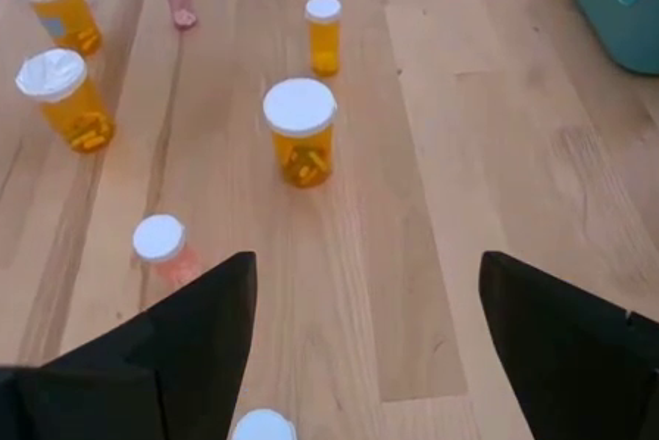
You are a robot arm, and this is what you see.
> How far should the end effector advance along its axis to be level with the small bottle at [161, 245]?
about 5 inches
> Tell me which way, left or right, the TCP should go for the small bottle at [161, 245].
left
